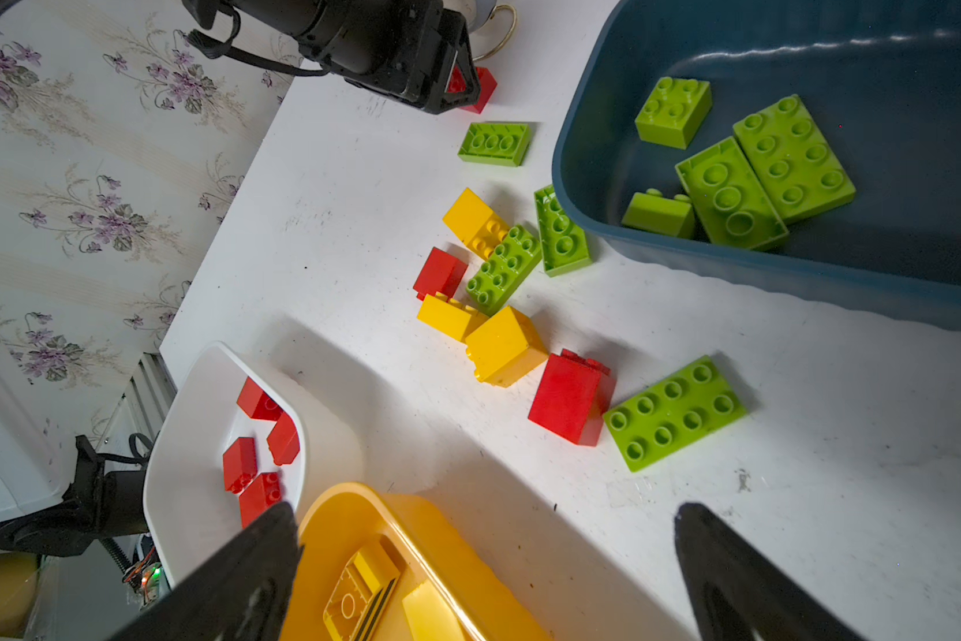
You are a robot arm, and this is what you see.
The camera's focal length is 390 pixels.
### Where should a text box go to avoid covering the green brick seen at (689, 405), right or left?
left

### Counting pixel columns from the left edge, does the green brick seen at (689, 405) sit in a higher-numbered column than the yellow brick seen at (508, 352)?
yes

### Counting objects from the left edge of the photo, would the yellow brick seen at (508, 352) be counted before the lime brick seen at (808, 186)?
yes

### From the wrist camera's view, if the gripper slides left, is it moving away from or toward the lime brick seen at (808, 186)?
away from

